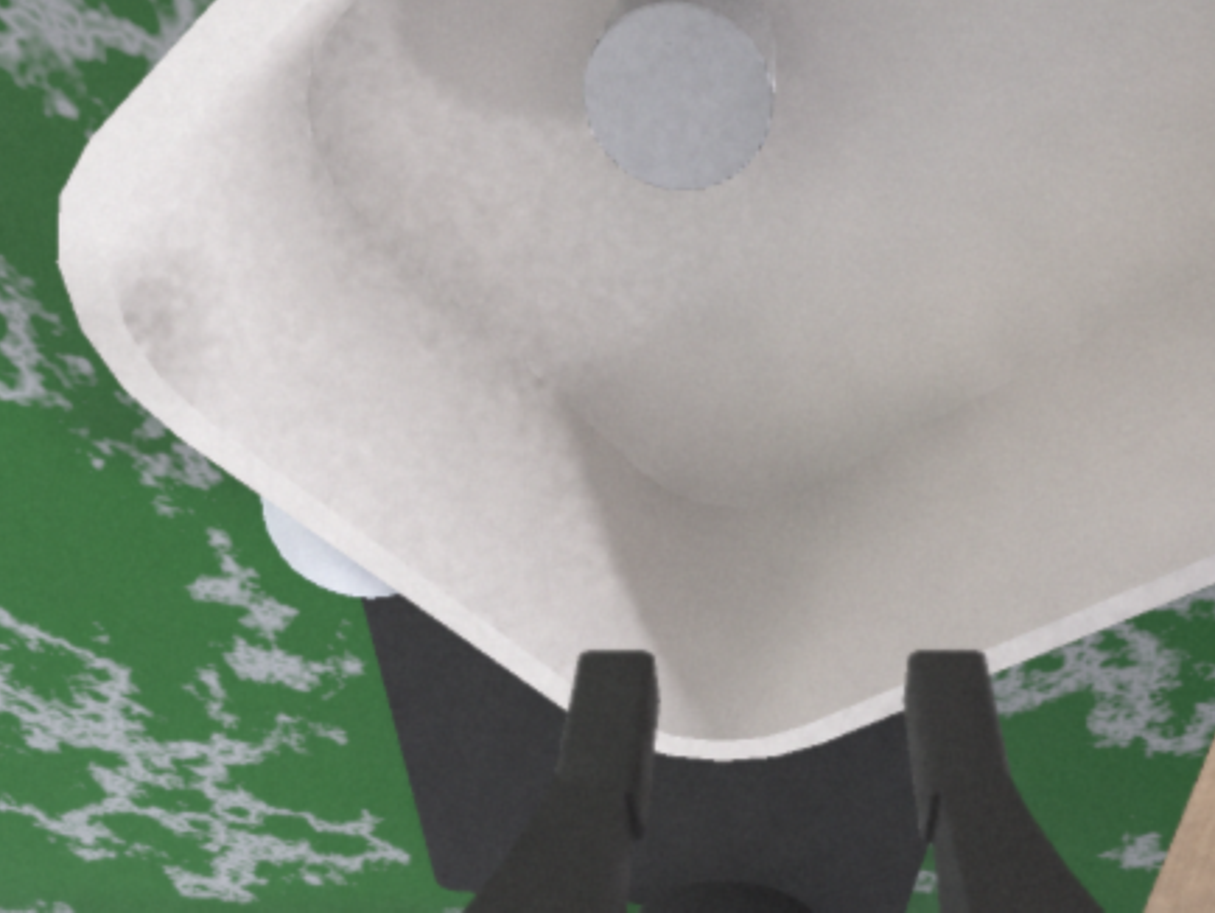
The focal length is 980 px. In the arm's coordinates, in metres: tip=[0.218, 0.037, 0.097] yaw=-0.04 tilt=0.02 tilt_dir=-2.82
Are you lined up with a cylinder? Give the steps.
Cylinder: pixel (681, 77)
Spot straight below the gripper: (788, 193)
Gap right in the image ≈ -0.021 m
Gap up in the image ≈ 0.040 m
Image right, in the arm's axes = (cos(yaw), sin(yaw)) = (cos(-0.04), sin(-0.04)) = (0.999, -0.040)
Image up, in the arm's axes = (-sin(yaw), cos(yaw)) = (0.040, 0.999)
Move = gap right × image right + gap up × image up = -0.021 × (0.999, -0.040) + 0.040 × (0.040, 0.999) = (-0.019, 0.041) m
Target = tip + move = (0.218, 0.037) + (-0.019, 0.041) = (0.199, 0.078) m
Distance to move = √((-0.019)² + 0.041²) = 0.045 m
Lined up (within 0.02 m)? 0.045 ≥ 0.02, so no
